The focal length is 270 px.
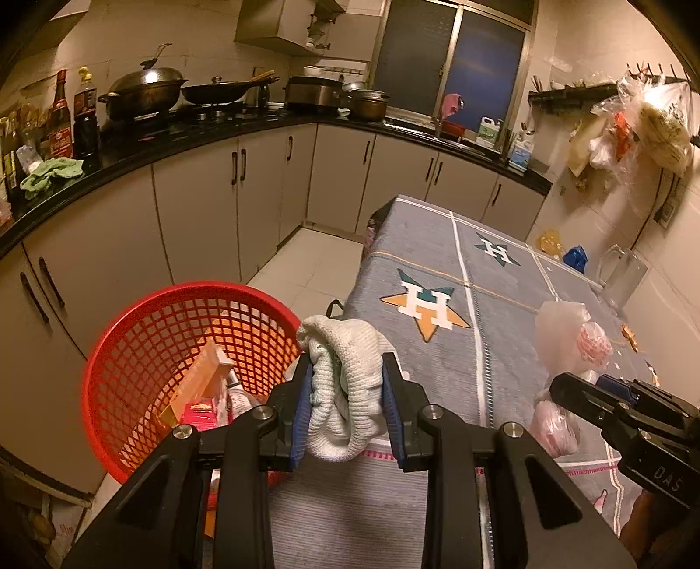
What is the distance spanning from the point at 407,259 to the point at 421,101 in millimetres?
1909

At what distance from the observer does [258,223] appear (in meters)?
1.198

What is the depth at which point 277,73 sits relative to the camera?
1462mm

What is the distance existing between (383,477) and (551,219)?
155.0 centimetres

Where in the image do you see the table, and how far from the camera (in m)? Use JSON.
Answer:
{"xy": [438, 363], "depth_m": 0.229}

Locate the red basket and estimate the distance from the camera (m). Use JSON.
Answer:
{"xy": [145, 350], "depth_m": 0.209}

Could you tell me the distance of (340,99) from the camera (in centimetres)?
132.8

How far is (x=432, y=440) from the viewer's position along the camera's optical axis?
69 mm

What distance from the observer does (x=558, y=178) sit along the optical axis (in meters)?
1.065

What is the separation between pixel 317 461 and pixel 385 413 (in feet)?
0.280

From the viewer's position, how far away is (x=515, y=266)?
1.401 feet

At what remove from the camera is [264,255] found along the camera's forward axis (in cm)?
138.8

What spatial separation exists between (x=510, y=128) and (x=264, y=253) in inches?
74.77

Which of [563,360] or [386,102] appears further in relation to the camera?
[386,102]

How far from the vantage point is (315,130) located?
1370 mm

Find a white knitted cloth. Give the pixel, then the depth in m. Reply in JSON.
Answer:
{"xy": [346, 385], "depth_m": 0.101}

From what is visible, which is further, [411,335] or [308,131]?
[308,131]

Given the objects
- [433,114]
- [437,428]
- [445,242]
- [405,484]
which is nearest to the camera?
[437,428]

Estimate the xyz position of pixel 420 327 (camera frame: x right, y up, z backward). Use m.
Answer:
(0.073, -0.036, -0.260)

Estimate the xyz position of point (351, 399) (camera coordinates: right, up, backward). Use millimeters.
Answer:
(1, -42, -98)
